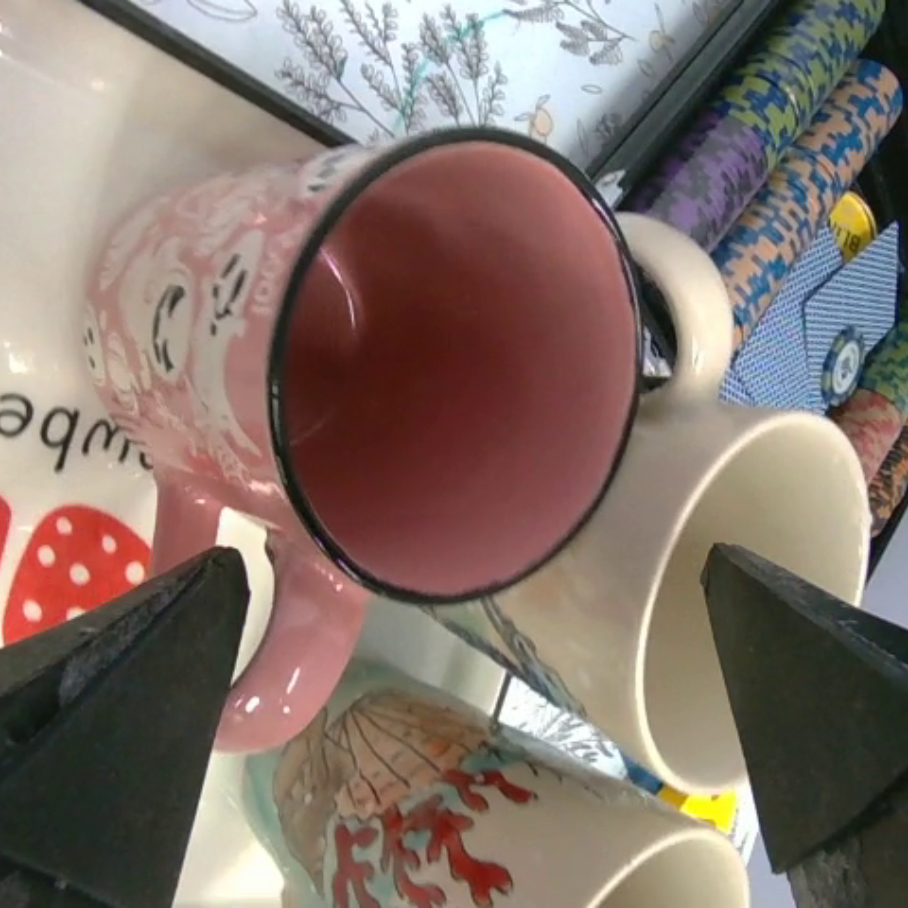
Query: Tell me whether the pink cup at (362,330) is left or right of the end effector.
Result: Left.
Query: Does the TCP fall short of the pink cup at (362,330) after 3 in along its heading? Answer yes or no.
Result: Yes.
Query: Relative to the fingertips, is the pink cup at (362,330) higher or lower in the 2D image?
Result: Higher.
